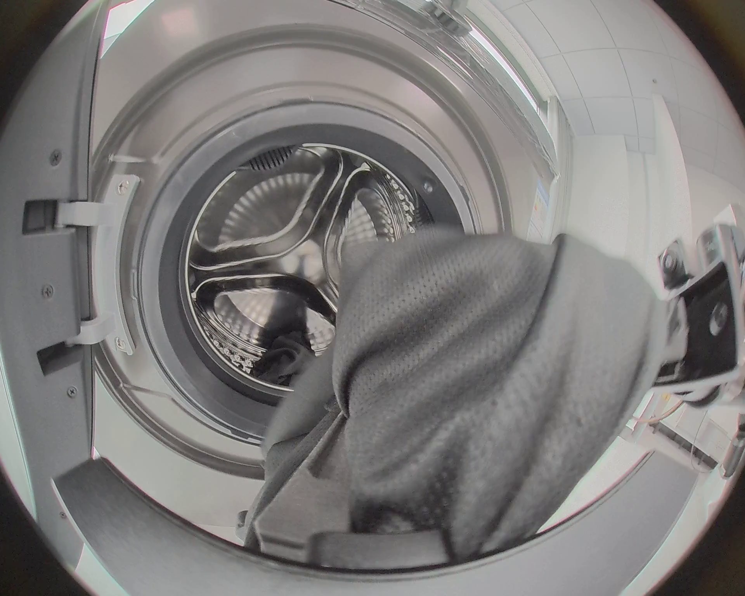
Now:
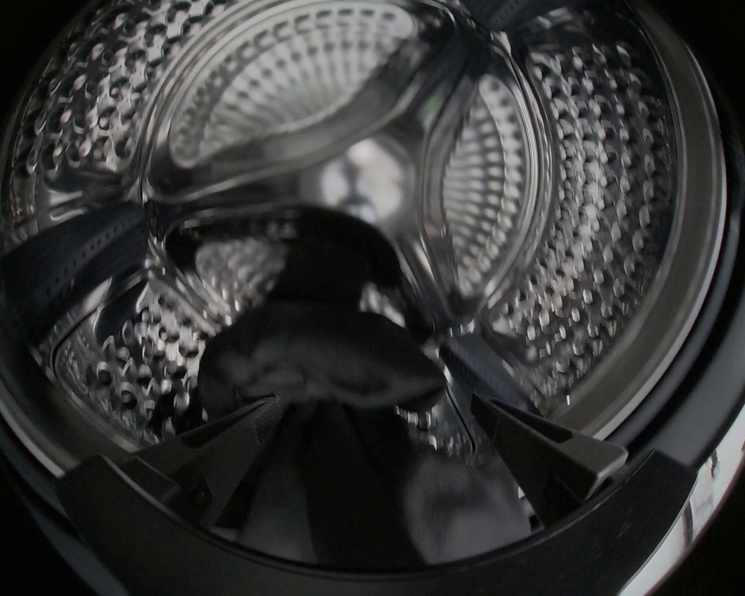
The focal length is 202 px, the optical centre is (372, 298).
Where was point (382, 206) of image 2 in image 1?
[310, 269]
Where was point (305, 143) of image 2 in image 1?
[275, 246]
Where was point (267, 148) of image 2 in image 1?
[257, 247]
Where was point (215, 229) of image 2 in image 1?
[229, 284]
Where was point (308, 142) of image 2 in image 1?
[276, 245]
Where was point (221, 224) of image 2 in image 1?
[233, 281]
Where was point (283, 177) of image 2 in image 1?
[266, 260]
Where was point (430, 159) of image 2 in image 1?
[328, 246]
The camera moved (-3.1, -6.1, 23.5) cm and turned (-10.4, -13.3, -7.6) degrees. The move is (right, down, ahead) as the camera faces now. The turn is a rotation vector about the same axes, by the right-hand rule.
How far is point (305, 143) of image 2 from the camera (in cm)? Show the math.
Same point in image 1: (275, 246)
Lens distortion: too large to triangulate
Estimated depth ≈ 13.5 cm
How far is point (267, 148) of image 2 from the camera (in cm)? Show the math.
Same point in image 1: (257, 247)
Lens distortion: too large to triangulate
Estimated depth ≈ 13.5 cm
